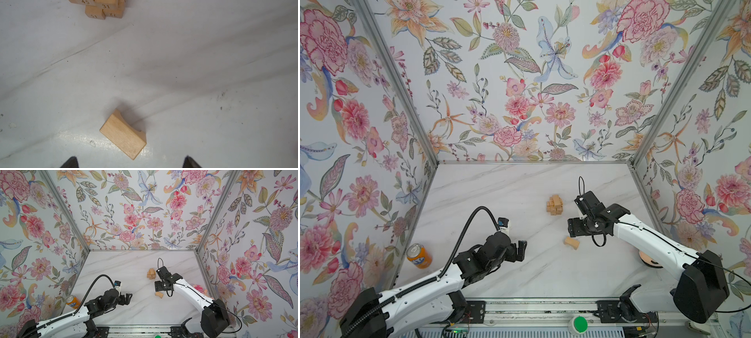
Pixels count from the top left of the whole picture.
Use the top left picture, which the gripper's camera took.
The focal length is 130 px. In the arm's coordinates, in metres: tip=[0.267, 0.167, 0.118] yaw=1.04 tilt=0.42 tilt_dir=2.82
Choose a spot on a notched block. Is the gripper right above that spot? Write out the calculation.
Notched block: at (122, 134)
Going straight down, the gripper lands at: (134, 120)
Gap right in the image ≈ -0.015 m
Gap up in the image ≈ -0.009 m
Image right, in the arm's axes = (cos(yaw), sin(yaw)) = (cos(1.04), sin(1.04)) = (0.506, 0.862)
Image up, in the arm's axes = (-sin(yaw), cos(yaw)) = (-0.862, 0.506)
Move = gap right × image right + gap up × image up = -0.015 × (0.506, 0.862) + (-0.009) × (-0.862, 0.506) = (0.000, -0.017) m
Goal = tip + move = (0.267, 0.167) + (0.000, -0.017) = (0.267, 0.150) m
Distance to move = √(0.000² + (-0.017)²) = 0.017 m
Lined up (within 0.02 m)? 0.017 < 0.02, so yes
